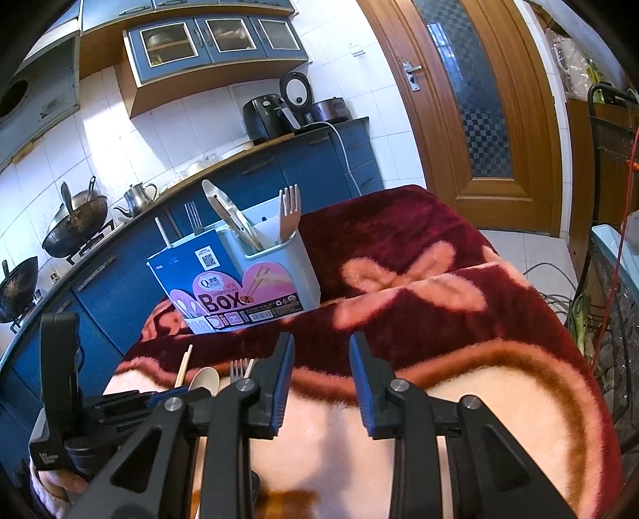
(1) Is pixel x=262, y=103 more than 60 centimeters from where the picture was taken? Answer yes or no.
Solution: yes
(2) Is pixel x=445, y=293 more than 10 centimeters from where the picture was taken? Answer yes or no.
Solution: yes
(3) Is pixel x=409, y=273 more than 20 centimeters from where the picture was taken? Answer yes or no.
Solution: yes
(4) Is pixel x=287, y=239 more than 10 centimeters from where the picture was taken? Answer yes or no.
Solution: yes
